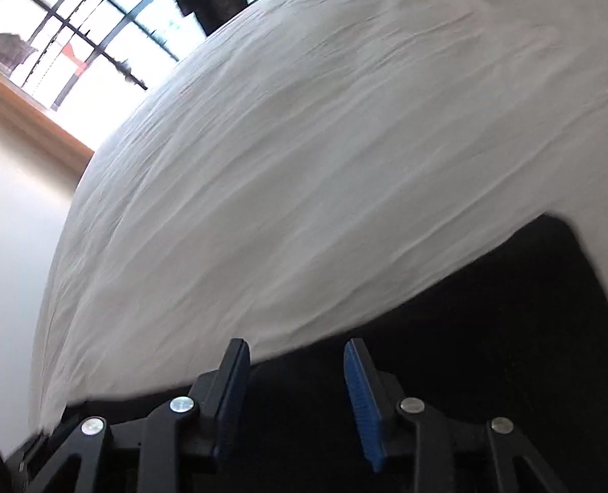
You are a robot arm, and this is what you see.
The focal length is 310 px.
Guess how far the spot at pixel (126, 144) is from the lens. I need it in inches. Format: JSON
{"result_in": 32.8}
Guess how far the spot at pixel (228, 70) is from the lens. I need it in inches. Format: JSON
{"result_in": 24.2}
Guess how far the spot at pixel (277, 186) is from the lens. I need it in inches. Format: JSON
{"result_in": 11.7}
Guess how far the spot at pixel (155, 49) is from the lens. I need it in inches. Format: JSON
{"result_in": 78.6}
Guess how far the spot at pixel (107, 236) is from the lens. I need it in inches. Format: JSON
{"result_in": 19.9}
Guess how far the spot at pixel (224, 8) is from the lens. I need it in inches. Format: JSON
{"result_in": 59.9}
